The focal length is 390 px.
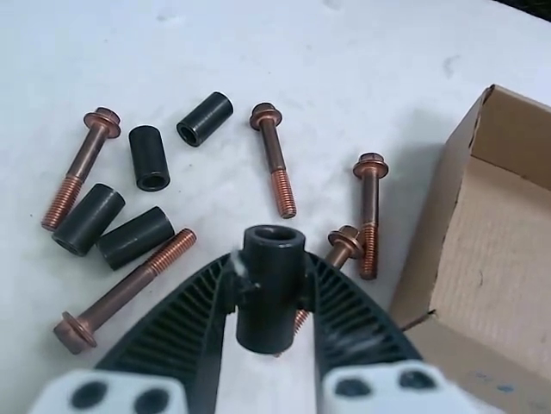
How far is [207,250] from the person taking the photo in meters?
0.209

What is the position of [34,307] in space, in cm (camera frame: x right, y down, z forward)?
(-11.6, 4.7, 18.1)

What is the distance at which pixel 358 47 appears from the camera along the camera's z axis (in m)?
0.318

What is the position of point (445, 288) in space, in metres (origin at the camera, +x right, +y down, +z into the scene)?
(0.089, 0.045, 0.214)

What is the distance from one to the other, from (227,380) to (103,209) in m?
0.102

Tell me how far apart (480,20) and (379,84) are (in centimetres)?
15.7

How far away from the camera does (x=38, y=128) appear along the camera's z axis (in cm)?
23.2

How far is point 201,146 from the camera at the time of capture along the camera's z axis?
24.4 centimetres

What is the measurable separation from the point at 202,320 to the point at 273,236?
0.042 m

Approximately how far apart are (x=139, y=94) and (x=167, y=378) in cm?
22.0

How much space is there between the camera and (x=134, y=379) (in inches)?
2.98

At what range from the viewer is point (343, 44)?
31.7 centimetres

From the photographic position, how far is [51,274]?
190 millimetres

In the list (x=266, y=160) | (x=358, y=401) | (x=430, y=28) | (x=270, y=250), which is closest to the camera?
(x=358, y=401)

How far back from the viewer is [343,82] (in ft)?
0.963

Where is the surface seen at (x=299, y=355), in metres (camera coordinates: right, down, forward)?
(0.008, 0.072, 0.189)

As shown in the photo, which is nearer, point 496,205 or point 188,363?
point 188,363

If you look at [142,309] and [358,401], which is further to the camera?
[142,309]

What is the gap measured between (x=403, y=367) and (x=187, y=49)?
27.2 centimetres

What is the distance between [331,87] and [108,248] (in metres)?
0.192

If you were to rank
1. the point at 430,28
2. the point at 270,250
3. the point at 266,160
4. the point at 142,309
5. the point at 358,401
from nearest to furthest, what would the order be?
the point at 358,401 → the point at 270,250 → the point at 142,309 → the point at 266,160 → the point at 430,28

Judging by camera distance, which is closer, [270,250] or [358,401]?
[358,401]

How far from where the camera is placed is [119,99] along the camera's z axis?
25.3 cm
